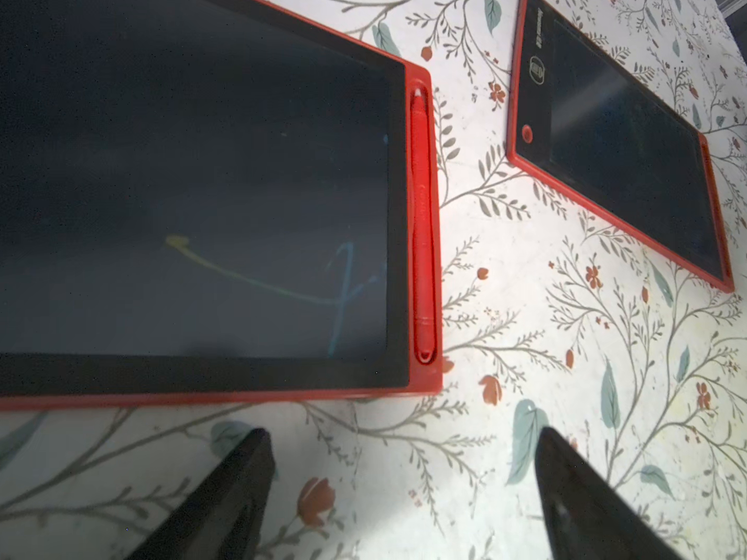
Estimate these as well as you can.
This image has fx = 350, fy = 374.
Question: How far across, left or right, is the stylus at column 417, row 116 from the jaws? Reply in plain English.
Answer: Lining my fingers up with the stylus at column 417, row 116 takes a sideways move of 0.8 centimetres to the right.

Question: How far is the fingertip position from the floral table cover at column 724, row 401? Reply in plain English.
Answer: The straight-line distance between the gripper tips and the floral table cover at column 724, row 401 is 25.0 centimetres.

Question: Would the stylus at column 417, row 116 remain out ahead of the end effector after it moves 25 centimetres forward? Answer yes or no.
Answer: No

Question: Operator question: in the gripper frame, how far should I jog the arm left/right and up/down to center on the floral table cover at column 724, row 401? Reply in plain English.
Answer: To line the gripper up with the floral table cover at column 724, row 401 in its own frame, it should move 20.8 centimetres to the right and 9.8 centimetres down.

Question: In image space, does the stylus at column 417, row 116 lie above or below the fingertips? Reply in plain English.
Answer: In the photo, the stylus at column 417, row 116 is above the fingertips.

